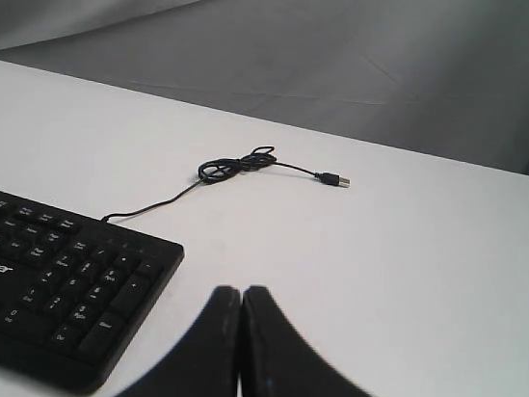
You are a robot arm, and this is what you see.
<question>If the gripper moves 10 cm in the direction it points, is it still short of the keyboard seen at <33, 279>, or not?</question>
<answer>Yep</answer>
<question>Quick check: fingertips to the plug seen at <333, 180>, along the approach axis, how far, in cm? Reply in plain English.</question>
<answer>The fingertips would draw even with the plug seen at <333, 180> after a forward move of 40.7 cm.</answer>
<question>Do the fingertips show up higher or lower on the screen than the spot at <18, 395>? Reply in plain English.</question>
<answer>In the photo, the fingertips appear higher than the spot at <18, 395>.</answer>
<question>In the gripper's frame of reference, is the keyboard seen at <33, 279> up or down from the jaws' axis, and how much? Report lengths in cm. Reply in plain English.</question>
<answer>For the arm to point straight at the keyboard seen at <33, 279>, its up/down shift in the end effector's frame is 8.5 cm down.</answer>
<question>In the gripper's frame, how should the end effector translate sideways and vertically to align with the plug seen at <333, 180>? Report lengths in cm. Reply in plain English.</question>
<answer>The in-plane displacement from the gripper axis to the plug seen at <333, 180> amounts to 11.4 cm right and 7.8 cm down.</answer>
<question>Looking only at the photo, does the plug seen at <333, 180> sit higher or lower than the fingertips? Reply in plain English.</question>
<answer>The plug seen at <333, 180> is higher in the photo.</answer>
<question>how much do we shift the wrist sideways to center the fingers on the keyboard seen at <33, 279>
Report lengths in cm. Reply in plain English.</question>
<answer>To be in line with the keyboard seen at <33, 279>, the fingertips should slide 13.8 cm left.</answer>
